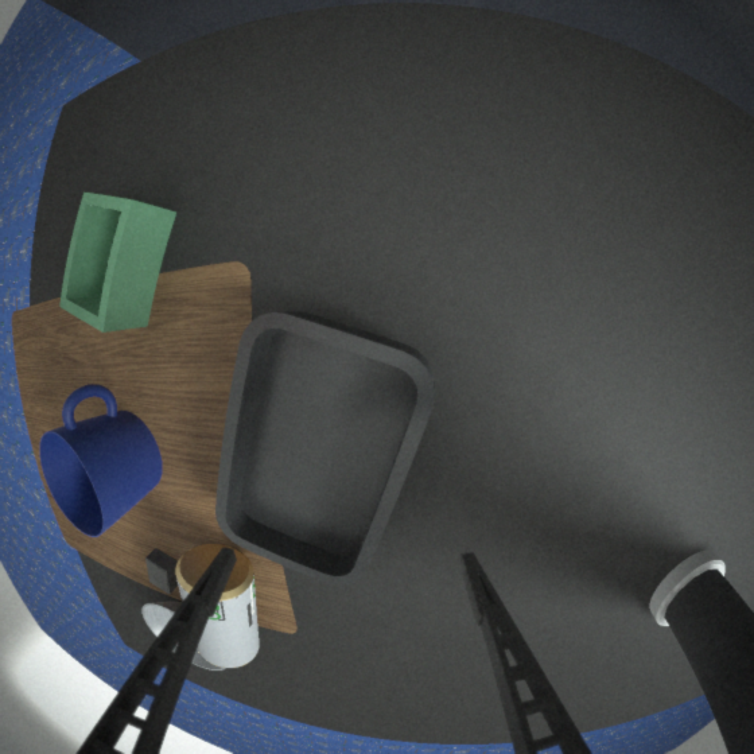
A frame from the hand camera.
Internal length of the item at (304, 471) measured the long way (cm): 15.3
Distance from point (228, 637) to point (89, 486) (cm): 18.2
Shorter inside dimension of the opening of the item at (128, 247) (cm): 5.1
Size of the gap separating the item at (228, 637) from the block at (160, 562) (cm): 3.9
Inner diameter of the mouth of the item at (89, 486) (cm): 8.7
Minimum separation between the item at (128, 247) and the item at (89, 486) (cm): 4.9
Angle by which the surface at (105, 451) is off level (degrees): 86
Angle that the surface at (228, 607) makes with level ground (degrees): 46
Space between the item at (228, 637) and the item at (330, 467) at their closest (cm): 3.5
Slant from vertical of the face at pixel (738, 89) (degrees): 0
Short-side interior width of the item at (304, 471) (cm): 9.6
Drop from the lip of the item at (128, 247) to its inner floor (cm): 3.8
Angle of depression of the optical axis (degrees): 76
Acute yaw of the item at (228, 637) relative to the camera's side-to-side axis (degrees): 80
